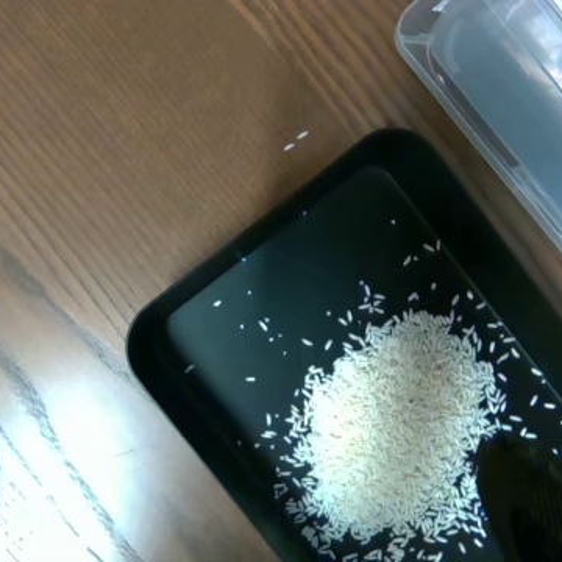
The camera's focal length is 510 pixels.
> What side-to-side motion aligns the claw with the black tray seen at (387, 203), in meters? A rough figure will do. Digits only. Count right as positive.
0.09
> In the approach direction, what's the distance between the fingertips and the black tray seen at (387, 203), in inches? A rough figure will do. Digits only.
8
